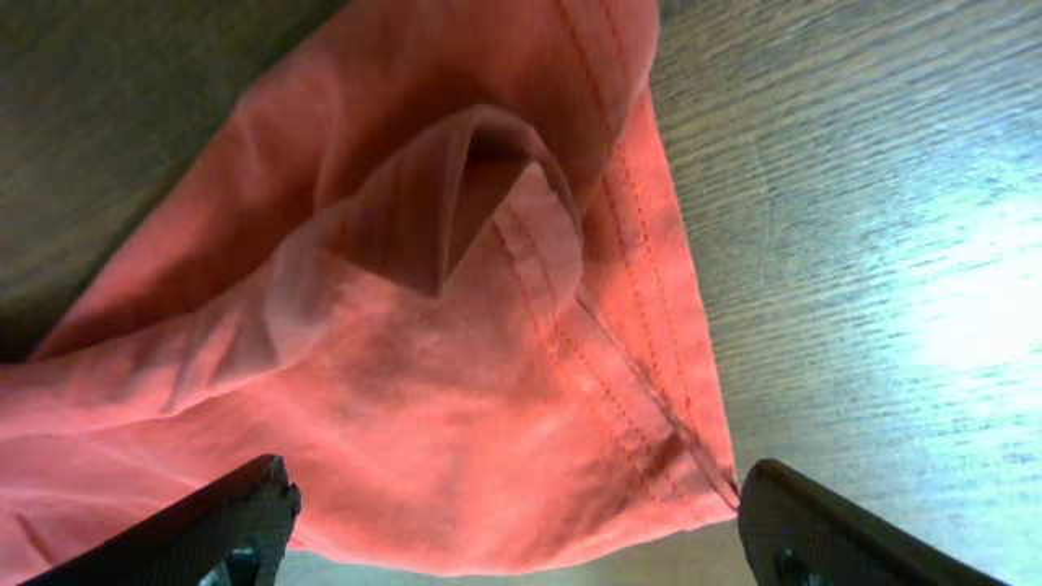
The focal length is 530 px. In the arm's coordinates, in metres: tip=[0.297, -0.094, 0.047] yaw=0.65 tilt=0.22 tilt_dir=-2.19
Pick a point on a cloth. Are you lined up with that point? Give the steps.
Cloth: at (393, 306)
Where the gripper would land: (558, 336)
Error right in the image ≈ -0.041 m
Error up in the image ≈ 0.009 m
Image right, in the arm's axes = (cos(yaw), sin(yaw)) = (cos(0.65), sin(0.65)) = (0.796, 0.605)
Image up, in the arm's axes = (-sin(yaw), cos(yaw)) = (-0.605, 0.796)
Move = error right · image right + error up · image up = -0.041 · (0.796, 0.605) + 0.009 · (-0.605, 0.796) = (-0.038, -0.018) m
Goal = tip + move = (0.297, -0.094) + (-0.038, -0.018) = (0.259, -0.112) m
Length of the move = √((-0.038)² + (-0.018)²) = 0.042 m
Lined up (within 0.02 m)? 0.042 ≥ 0.02, so no
